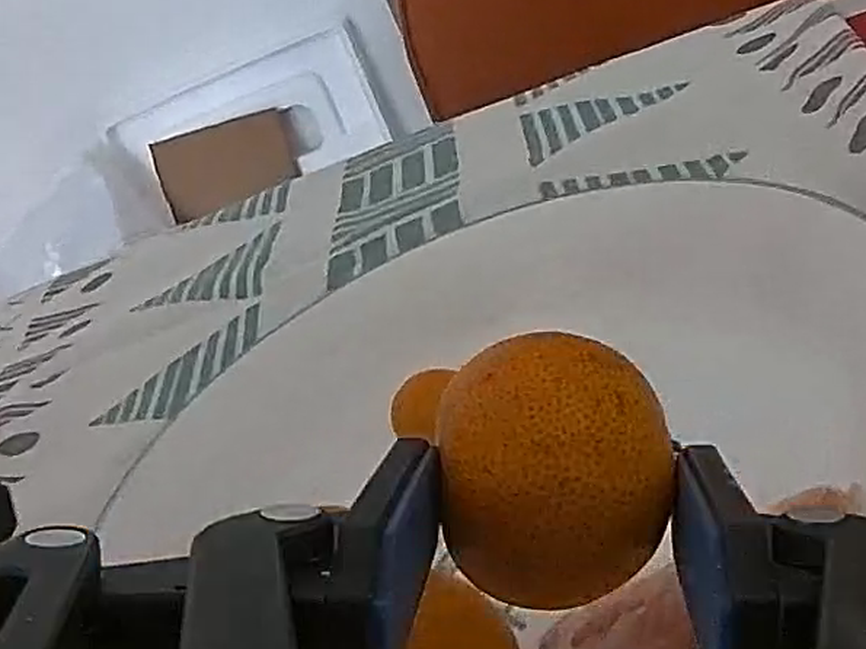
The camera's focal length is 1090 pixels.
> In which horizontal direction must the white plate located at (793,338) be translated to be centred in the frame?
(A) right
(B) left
(B)
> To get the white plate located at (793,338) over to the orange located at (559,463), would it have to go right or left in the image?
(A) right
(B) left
(B)
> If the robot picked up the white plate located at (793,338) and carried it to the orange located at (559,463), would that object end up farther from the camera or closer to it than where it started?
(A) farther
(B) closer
(B)
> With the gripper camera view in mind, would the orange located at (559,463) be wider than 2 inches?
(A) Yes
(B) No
(B)
